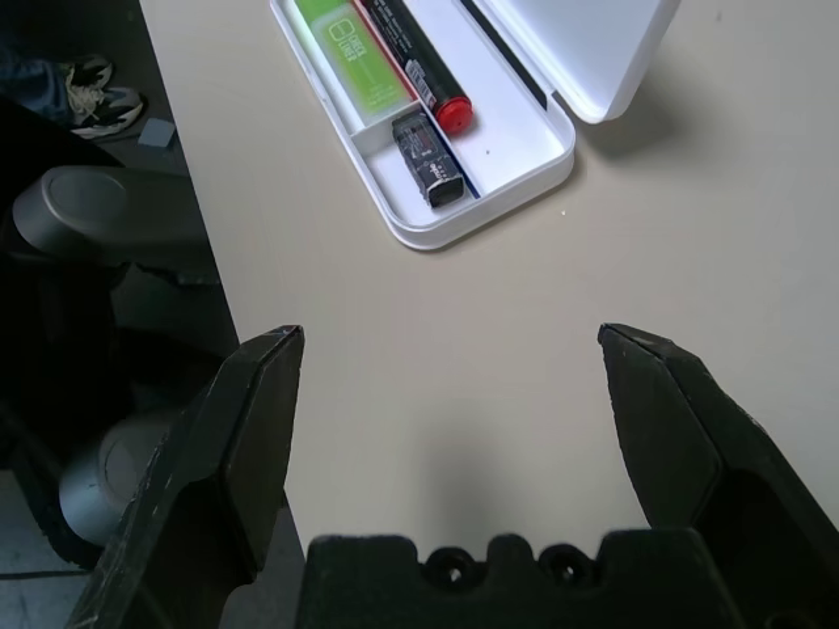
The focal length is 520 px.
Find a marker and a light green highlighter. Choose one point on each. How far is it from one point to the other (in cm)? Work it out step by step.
Marker: at (441, 92), depth ≈ 22.5 cm
Light green highlighter: at (369, 77), depth ≈ 23.9 cm
Offset in the image plane ≈ 3.5 cm
Depth offset = 23.9 - 22.5 = 1.4 cm
Total distance = √(offset in the image plane² + depth offset²) = √(3.5² + 1.4²) = 3.8 cm
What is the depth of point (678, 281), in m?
0.193
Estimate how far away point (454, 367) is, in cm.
19.9
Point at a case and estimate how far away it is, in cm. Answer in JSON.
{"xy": [522, 58], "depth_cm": 23.0}
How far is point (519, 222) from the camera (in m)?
0.216
